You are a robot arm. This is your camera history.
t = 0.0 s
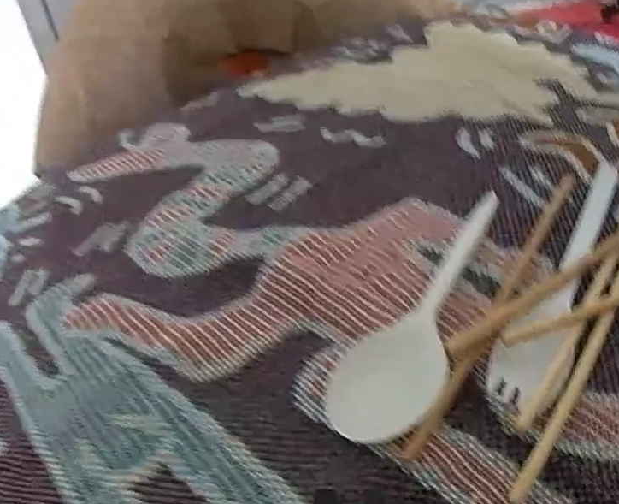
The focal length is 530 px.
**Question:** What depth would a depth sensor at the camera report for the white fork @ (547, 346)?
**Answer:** 0.168 m

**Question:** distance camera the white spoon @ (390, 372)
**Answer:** 0.171 m

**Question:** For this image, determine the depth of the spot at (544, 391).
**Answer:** 0.152 m

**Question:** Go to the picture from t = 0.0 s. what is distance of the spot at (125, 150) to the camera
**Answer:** 0.405 m

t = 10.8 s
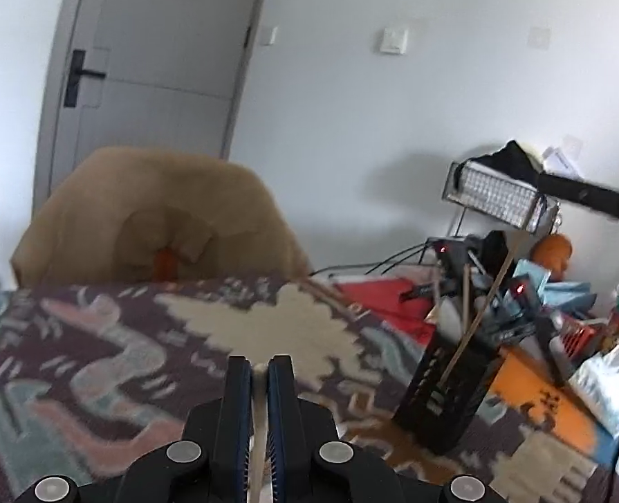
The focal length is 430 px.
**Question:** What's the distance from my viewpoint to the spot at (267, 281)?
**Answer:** 0.723 m

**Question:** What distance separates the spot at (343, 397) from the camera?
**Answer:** 0.470 m

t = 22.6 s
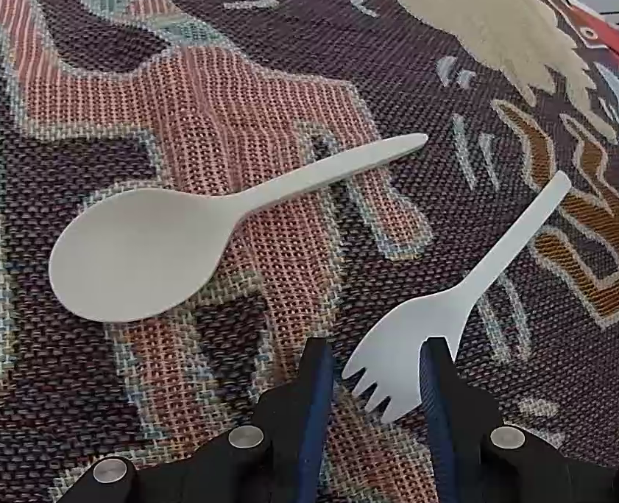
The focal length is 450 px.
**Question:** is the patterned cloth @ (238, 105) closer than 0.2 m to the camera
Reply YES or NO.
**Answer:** YES

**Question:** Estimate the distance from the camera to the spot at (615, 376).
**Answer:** 0.165 m

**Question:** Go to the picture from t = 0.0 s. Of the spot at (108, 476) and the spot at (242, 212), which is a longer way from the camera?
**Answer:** The spot at (242, 212)

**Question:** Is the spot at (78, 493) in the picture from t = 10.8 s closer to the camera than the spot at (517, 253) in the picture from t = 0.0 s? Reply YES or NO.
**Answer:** YES

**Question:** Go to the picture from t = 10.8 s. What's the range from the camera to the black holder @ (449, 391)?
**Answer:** 0.399 m

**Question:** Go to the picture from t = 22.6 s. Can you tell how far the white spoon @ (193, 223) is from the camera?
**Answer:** 0.128 m

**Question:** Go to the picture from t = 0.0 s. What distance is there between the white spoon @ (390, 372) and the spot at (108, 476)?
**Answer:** 0.109 m

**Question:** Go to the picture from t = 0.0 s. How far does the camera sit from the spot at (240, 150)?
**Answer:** 0.353 m

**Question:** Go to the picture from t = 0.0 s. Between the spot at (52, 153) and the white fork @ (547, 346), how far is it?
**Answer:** 0.618 m

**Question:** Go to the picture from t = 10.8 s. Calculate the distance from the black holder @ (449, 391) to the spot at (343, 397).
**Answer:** 0.127 m

